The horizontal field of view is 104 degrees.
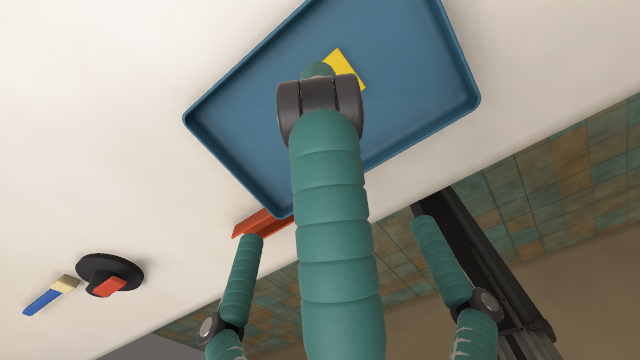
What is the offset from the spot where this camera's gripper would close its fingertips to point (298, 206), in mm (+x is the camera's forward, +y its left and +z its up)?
(-89, 10, 2)

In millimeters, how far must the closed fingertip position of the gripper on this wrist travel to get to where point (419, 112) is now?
143

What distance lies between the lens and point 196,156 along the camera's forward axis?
27.5 cm

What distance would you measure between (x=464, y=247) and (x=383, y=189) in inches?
20.55

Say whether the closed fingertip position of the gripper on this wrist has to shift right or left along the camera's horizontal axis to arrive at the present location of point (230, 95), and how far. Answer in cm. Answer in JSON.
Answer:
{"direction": "left", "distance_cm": 8.8}

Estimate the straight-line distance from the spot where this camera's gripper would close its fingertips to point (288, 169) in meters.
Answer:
0.139

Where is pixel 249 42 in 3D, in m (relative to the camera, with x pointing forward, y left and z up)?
(0.210, 0.058, 0.114)

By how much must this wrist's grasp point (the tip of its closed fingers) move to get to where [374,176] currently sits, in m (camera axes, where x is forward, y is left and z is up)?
(0.165, -0.058, 0.011)

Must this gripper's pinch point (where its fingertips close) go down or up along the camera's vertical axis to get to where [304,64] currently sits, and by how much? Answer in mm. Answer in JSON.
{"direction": "up", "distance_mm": 104}

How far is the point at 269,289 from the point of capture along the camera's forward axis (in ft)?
6.582

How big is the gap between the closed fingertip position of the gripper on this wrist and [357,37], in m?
0.141

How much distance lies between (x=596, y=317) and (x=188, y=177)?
7.467 ft

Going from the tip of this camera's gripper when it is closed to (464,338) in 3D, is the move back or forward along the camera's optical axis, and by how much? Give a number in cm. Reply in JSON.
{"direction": "back", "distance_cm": 4.1}

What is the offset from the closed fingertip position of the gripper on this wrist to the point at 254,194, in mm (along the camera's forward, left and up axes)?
(129, 73, -8)

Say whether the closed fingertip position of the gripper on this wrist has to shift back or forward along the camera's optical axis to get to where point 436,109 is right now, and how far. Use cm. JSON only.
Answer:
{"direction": "forward", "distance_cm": 9.2}

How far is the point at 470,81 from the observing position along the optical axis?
7.70 inches

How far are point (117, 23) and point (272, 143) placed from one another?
0.151 m

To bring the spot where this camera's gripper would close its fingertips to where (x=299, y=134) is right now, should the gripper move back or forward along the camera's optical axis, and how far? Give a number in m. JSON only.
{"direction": "back", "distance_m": 0.088}

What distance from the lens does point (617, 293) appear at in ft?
4.893

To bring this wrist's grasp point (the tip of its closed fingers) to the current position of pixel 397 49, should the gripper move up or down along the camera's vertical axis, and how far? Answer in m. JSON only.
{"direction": "up", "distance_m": 0.112}
